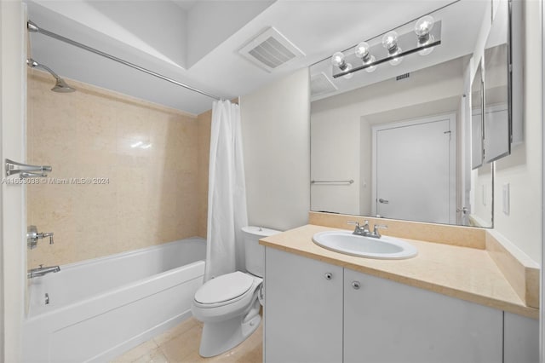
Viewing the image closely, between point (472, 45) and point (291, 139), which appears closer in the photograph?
point (472, 45)

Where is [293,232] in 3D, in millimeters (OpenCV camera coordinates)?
(145, 352, 1407)

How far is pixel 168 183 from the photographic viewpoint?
8.36ft

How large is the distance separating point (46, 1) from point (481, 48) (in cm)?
223

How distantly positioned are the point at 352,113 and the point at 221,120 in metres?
1.29

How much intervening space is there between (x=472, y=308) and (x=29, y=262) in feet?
7.56

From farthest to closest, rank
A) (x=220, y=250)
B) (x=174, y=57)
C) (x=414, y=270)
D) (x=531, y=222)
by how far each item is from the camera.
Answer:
1. (x=220, y=250)
2. (x=174, y=57)
3. (x=414, y=270)
4. (x=531, y=222)

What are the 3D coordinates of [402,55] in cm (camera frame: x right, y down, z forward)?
(81, -78, 126)

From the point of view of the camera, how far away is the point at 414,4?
3.62ft

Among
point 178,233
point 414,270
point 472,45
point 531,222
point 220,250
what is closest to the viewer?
point 531,222

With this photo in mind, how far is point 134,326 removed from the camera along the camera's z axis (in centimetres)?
145

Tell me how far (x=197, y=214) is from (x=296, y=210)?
1640mm

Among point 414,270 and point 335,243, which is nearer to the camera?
point 414,270

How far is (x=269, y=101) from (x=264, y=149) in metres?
0.47

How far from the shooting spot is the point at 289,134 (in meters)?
1.85

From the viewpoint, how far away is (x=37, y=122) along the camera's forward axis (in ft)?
5.53

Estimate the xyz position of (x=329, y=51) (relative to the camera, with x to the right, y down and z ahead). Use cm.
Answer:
(43, -97, 151)

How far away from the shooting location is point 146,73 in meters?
1.73

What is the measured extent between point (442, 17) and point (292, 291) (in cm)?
172

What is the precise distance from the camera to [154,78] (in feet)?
6.04

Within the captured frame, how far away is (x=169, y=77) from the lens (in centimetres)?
183

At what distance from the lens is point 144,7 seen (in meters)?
1.42
